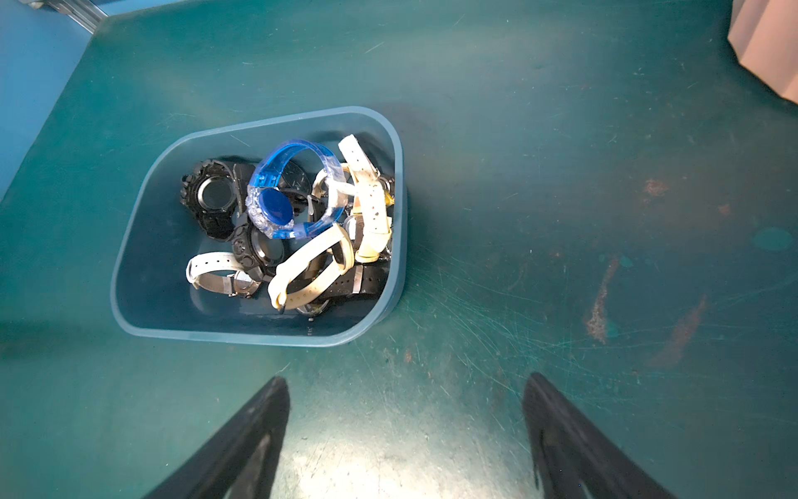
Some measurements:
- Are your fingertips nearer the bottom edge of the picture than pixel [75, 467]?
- No.
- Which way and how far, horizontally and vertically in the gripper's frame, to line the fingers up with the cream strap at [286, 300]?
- Shift 8.9 centimeters left and 4.9 centimeters down.
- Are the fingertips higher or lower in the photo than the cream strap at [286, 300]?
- The fingertips are lower in the photo.
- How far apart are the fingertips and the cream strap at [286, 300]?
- About 15.3 centimeters straight-line.
